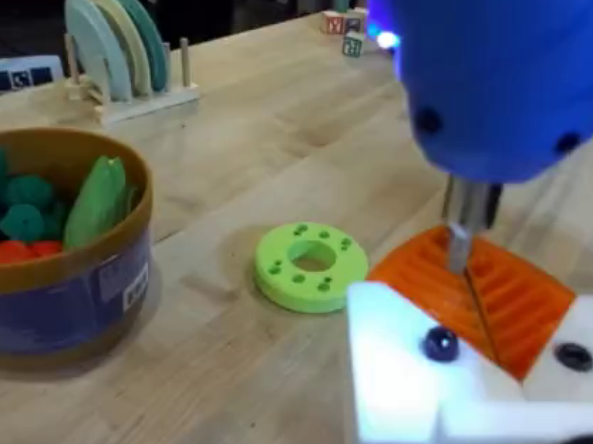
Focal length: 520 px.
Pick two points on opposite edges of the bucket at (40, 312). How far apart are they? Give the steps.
Real size ≈ 15.4 cm
Edges: (14, 131), (14, 367)
Apparent size = 367 − 131 = 236 px
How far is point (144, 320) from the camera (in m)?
0.355
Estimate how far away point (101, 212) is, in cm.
30.6
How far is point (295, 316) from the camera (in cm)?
37.5
